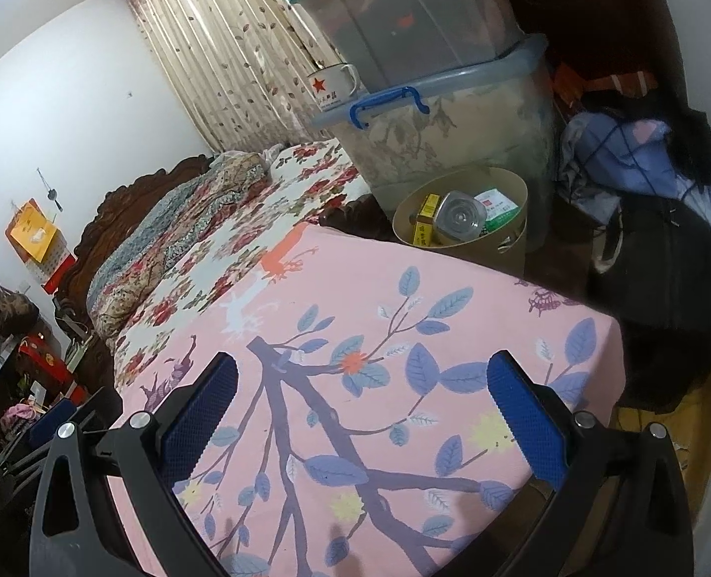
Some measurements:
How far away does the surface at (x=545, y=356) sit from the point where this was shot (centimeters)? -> 20
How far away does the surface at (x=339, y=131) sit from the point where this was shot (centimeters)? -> 59
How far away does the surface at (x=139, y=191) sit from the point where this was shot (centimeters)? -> 184
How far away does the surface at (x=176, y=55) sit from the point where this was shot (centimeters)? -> 150
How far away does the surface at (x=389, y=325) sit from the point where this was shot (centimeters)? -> 30
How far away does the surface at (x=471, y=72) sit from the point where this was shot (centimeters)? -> 33
